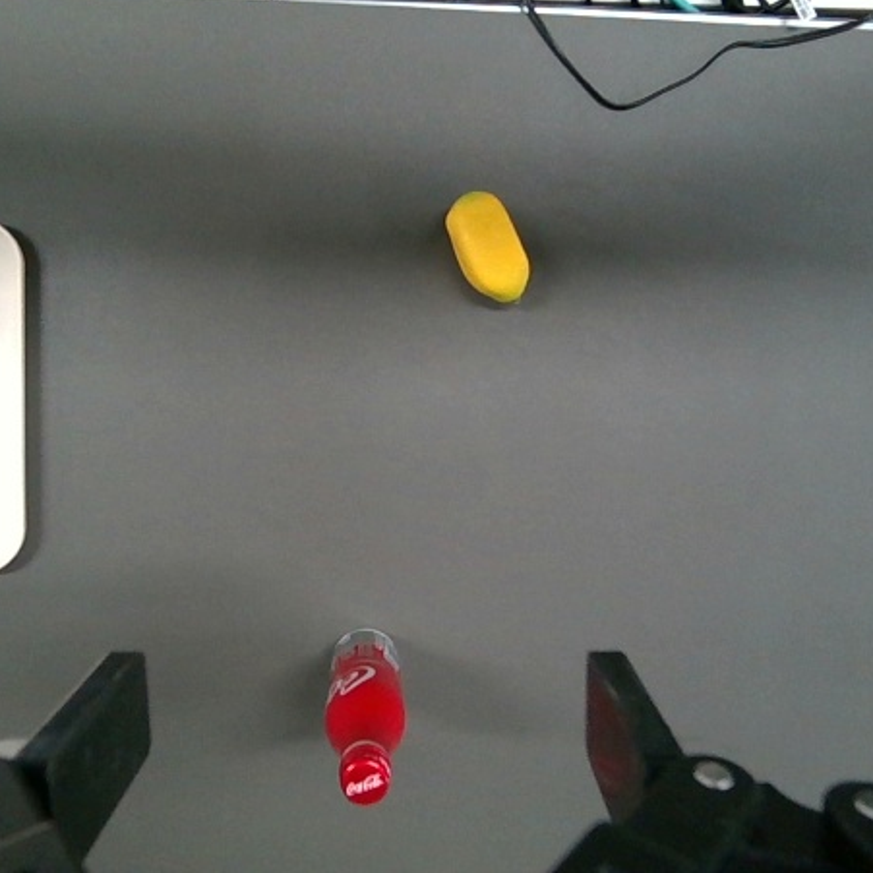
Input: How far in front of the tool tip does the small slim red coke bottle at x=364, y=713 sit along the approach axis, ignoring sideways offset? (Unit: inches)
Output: 10.9 in in the pointing direction.
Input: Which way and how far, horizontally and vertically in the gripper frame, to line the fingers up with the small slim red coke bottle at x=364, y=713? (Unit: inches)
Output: Go 0.7 in left and 6.6 in down.
